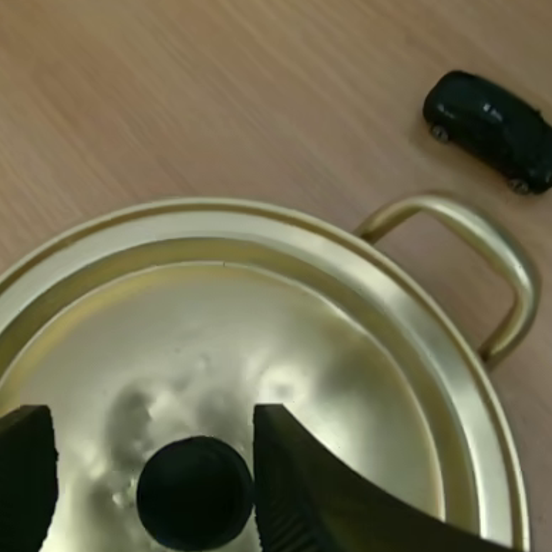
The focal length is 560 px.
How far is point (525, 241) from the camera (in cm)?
24.0
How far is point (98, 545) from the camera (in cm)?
14.5
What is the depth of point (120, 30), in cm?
29.0
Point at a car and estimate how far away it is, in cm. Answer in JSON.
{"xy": [498, 128], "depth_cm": 23.6}
